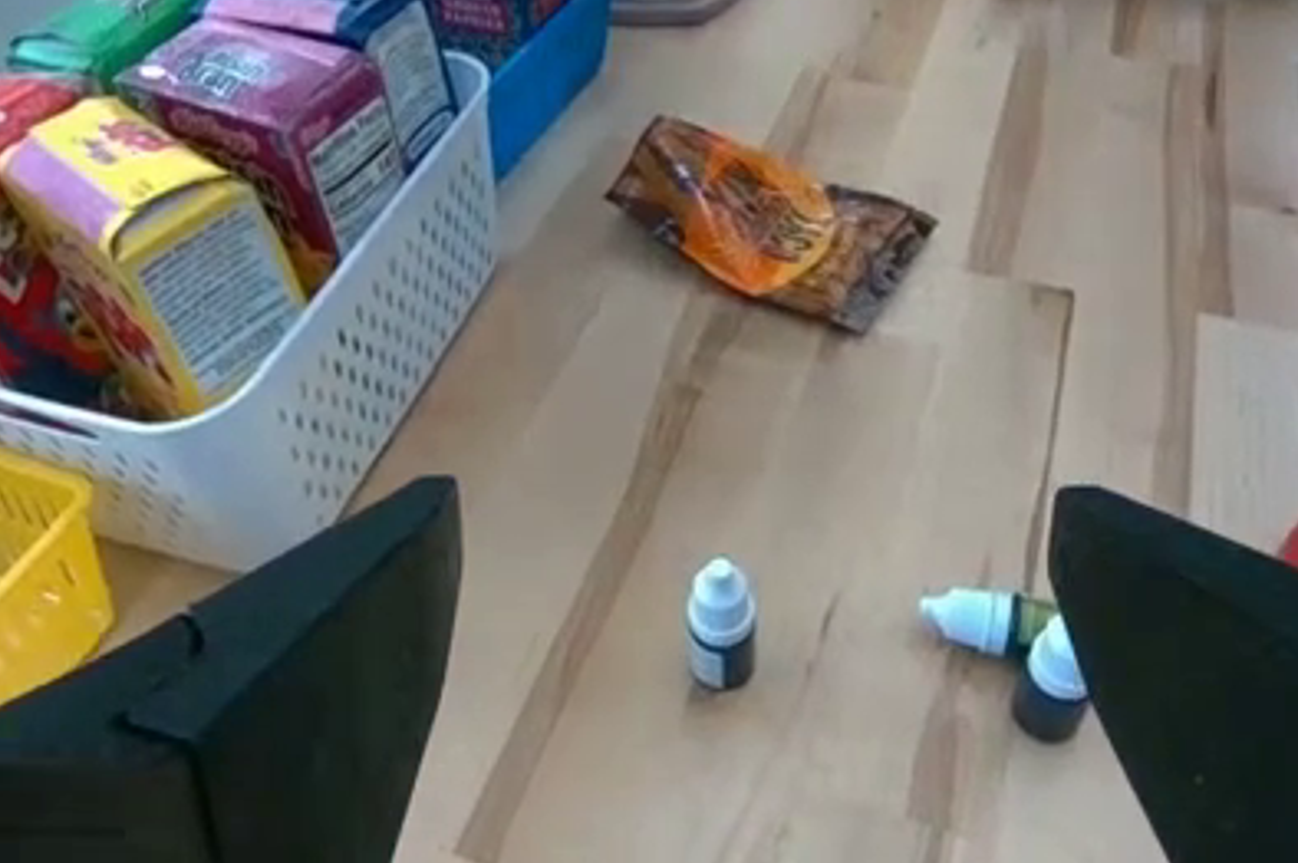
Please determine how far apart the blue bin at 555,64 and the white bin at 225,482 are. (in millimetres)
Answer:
The distance is about 272 mm.
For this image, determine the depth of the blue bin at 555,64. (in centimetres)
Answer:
50 cm or so.
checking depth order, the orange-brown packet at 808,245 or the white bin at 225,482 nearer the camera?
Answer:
Closer: the white bin
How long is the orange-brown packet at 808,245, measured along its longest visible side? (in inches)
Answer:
Approximately 5 in.
